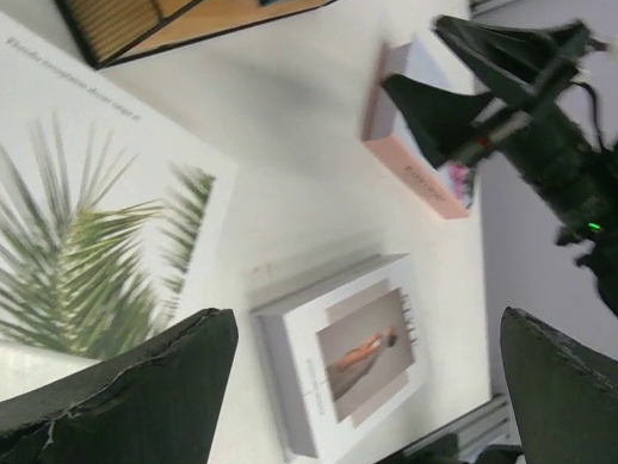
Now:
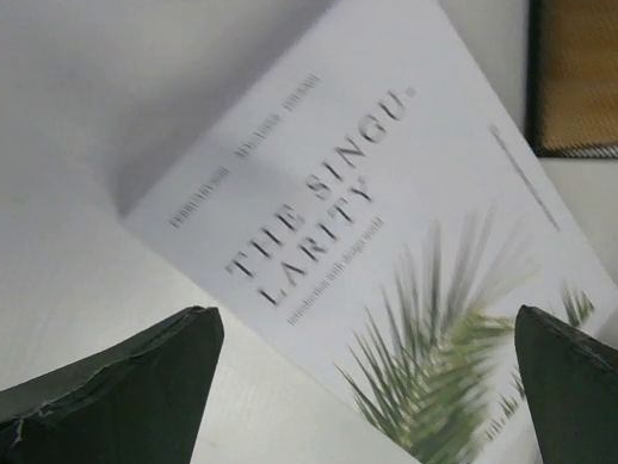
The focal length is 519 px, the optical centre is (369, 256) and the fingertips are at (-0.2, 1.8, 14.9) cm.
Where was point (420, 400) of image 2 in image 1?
[72, 306]
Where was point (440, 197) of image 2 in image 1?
out of view
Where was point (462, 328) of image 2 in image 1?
[82, 229]
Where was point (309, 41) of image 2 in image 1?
out of view
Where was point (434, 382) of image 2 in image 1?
[80, 285]
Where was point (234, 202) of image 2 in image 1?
out of view
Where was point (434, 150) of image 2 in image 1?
out of view
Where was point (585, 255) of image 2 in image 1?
[178, 135]
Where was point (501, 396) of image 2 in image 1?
[162, 277]
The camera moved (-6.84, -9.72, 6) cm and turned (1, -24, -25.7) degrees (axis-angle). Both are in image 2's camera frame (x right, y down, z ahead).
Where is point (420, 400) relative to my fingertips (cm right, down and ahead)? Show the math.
In image 1: (72, 306)
Lens distortion: small
With the camera's turn undone = (72, 306) rotated by (-1, 24, 25.7) degrees = (315, 236)
Disparity in y = 236 - 400 = -164 px
Pixels from centre = 236 - 256 = -20 px
Depth = (focal length × move down - pixels from centre × move ahead) / disparity = (519 × (-9.72) - (-20) × 6) / (-164) = (-5044.68 - (-120)) / (-164) = -4924.68 / (-164) = 30.0 cm
Right of the camera = (x - centre x) × depth / focal length = (420 - 369) × 30.0 / 519 = 2.9 cm
Down from the camera = (y - centre y) × depth / focal length = (400 - 256) × 30.0 / 519 = 8.3 cm
Offset = (right, down, depth) - fingertips = (2.9, 8.3, 30.0) - (-0.2, 1.8, 14.9) = (3.1, 6.5, 15.1) cm
Is that point where the fingertips would close? no
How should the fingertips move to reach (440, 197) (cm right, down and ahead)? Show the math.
In image 1: out of view, so can't triangulate
Estimated depth ≈ 27.7 cm
Right of the camera = (x - centre x) × depth / focal length = (440 - 369) × 27.7 / 519 = 3.8 cm
Down from the camera = (y - centre y) × depth / focal length = (197 - 256) × 27.7 / 519 = -3.1 cm
Offset = (right, down, depth) - fingertips = (3.8, -3.1, 27.7) - (-0.2, 1.8, 14.9) = (4.0, -4.9, 12.8) cm
Is that point where the fingertips would close? no
